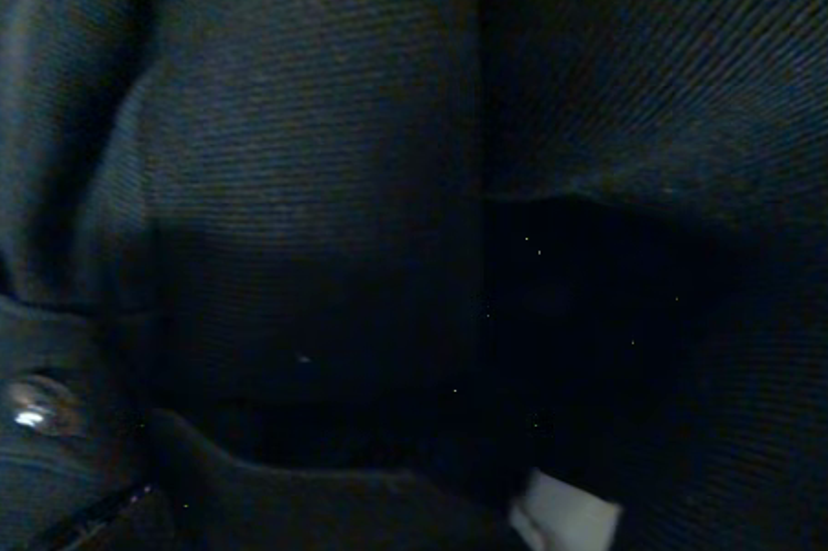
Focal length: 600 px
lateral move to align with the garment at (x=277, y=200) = left 0.9 inches
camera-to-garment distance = 3.3 inches
